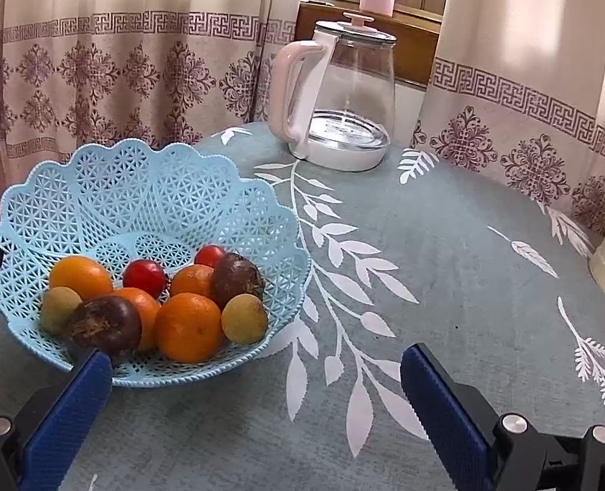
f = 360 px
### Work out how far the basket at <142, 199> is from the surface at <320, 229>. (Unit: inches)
6.5 inches

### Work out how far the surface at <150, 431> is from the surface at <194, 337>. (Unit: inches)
2.3 inches

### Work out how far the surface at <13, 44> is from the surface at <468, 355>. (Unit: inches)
51.4 inches

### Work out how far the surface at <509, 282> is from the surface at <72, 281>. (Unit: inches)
15.2 inches

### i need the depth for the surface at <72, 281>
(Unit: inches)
7.3 inches

